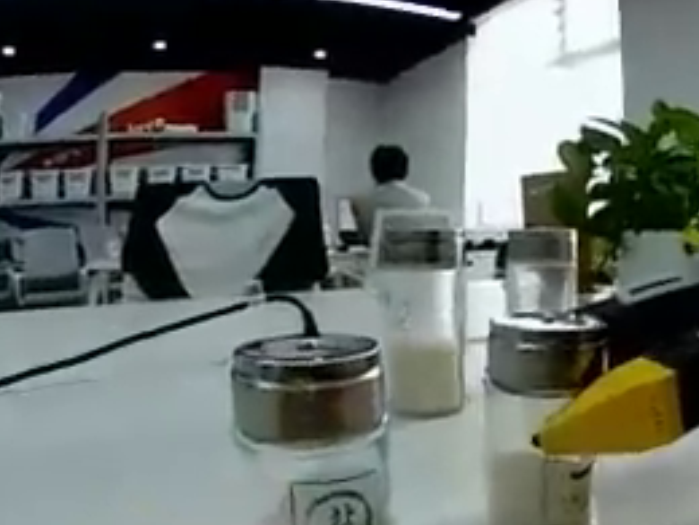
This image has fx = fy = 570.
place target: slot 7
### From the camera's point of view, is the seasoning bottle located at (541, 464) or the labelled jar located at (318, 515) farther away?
seasoning bottle

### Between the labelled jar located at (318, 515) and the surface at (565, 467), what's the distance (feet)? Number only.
0.3

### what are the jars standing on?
a white tabletop

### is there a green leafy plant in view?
Yes, there's a leafy green plant on the right side.

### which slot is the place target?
The place target is slot 7.

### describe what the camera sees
Several glass jars with metal lids stand on a white table next to a black cable, with a yellow-tipped gripper at the right and a person, a shirt and shelves in the background.

